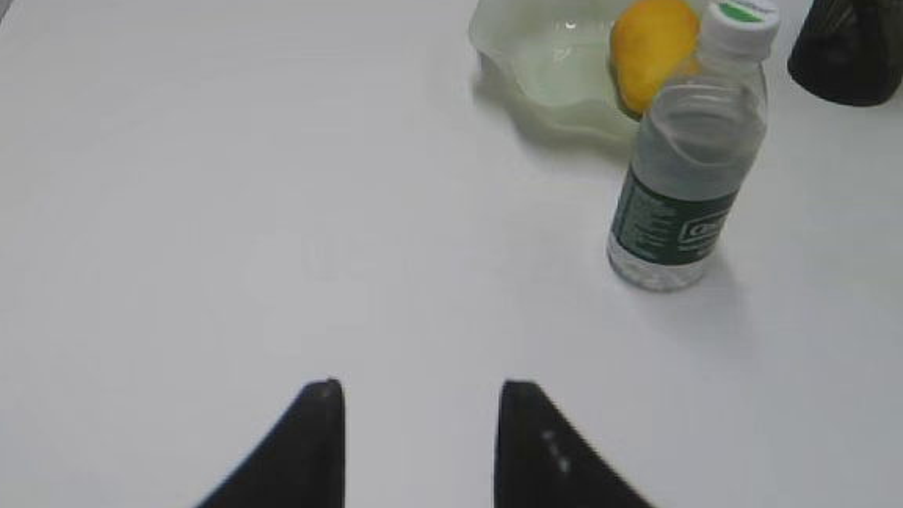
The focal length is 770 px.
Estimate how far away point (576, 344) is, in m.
0.42
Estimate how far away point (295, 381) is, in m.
0.41
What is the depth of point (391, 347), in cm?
42.0
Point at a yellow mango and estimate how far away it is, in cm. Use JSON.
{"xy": [654, 35], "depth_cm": 53.8}
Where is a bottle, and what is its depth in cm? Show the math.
Position in the image: (703, 126)
Edges: (645, 117), (751, 164)
Size in the image = sqrt((751 - 645)^2 + (164 - 117)^2) = 116 px
Actual size: about 5.5 cm
Depth = focal length * actual size / size in the image = 770 * 5.5 / 116 = 36.5 cm
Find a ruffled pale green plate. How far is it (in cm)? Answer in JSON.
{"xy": [549, 7], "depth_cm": 61.7}
